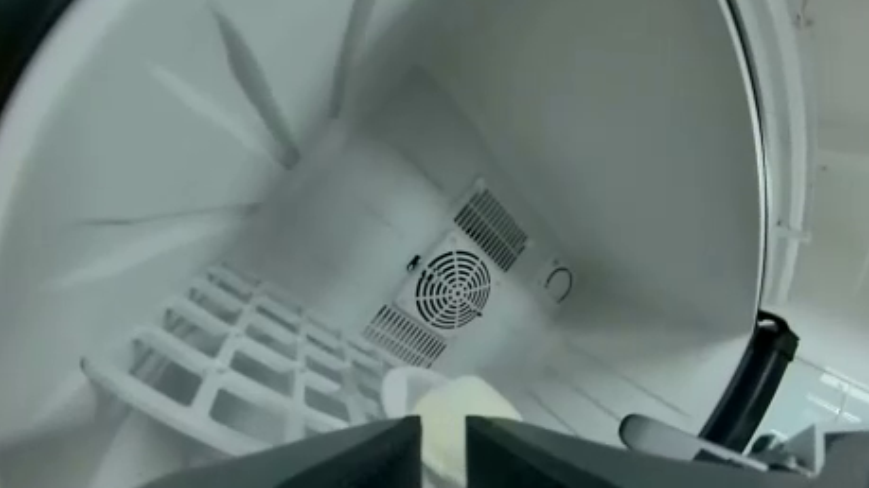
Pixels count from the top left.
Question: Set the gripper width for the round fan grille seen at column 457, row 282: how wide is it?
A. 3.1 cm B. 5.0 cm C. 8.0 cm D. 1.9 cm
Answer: C. 8.0 cm

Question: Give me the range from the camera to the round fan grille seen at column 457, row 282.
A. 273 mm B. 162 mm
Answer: A. 273 mm

